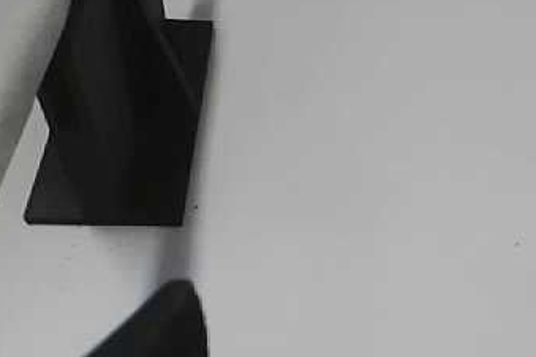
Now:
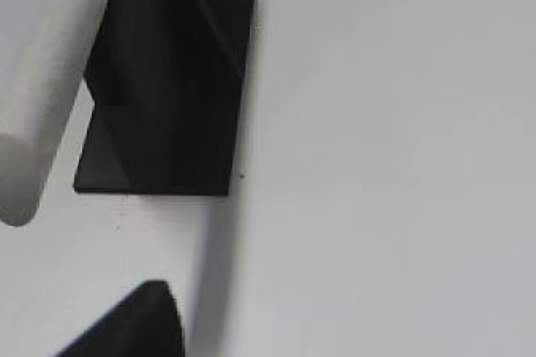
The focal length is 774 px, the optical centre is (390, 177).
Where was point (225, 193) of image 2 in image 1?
[179, 224]
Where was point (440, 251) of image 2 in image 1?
[395, 278]
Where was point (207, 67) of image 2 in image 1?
[164, 99]
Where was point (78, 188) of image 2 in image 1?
[29, 219]
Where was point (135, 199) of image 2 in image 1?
[87, 230]
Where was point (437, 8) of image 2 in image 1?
[391, 47]
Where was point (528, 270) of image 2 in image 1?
[482, 296]
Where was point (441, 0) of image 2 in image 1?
[395, 40]
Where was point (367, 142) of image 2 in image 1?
[323, 173]
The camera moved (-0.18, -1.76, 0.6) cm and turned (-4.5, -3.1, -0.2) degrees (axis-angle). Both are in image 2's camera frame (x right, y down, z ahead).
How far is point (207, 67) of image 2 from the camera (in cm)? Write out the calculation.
Same point in image 1: (164, 99)
Lens distortion: small
Without the rotation = (164, 99) rotated by (4.5, 3.1, 0.2) degrees = (207, 38)
Disparity in y = 38 - 67 = -29 px
Pixels from centre = 38 - 177 = -139 px
Depth = (focal length × move down - pixels from centre × move ahead) / disparity = (774 × (-1.76) - (-139) × 0.6) / (-29) = (-1362.24 - (-83.4)) / (-29) = -1278.84 / (-29) = 44.1 cm
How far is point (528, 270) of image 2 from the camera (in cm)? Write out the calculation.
Same point in image 1: (482, 296)
Lens distortion: small
Without the rotation = (482, 296) rotated by (4.5, 3.1, 0.2) degrees = (523, 235)
Disparity in y = 235 - 270 = -35 px
Pixels from centre = 235 - 177 = 58 px
Depth = (focal length × move down - pixels from centre × move ahead) / disparity = (774 × (-1.76) - 58 × 0.6) / (-35) = (-1362.24 - 34.8) / (-35) = -1397.04 / (-35) = 39.9 cm
